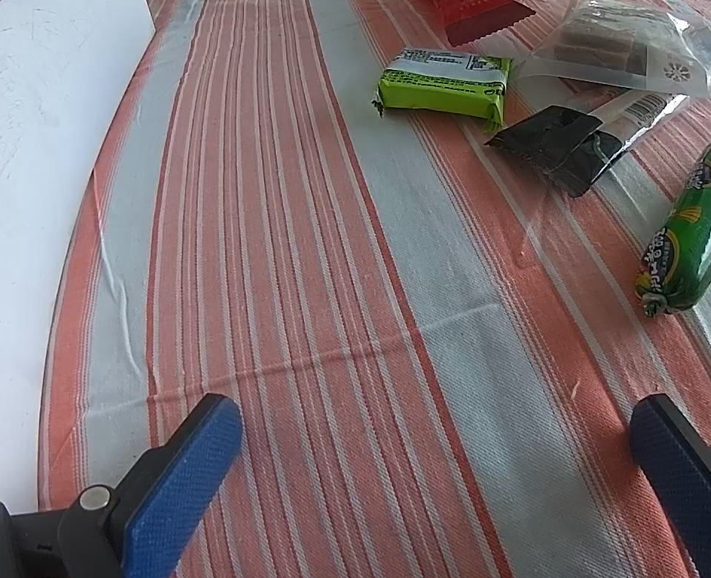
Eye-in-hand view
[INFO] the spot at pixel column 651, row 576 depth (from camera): 77 mm
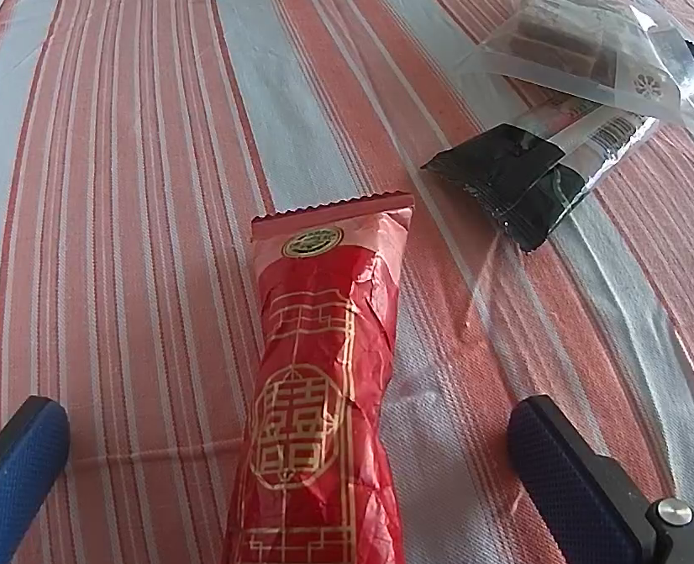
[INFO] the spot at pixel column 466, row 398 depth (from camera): 125 mm
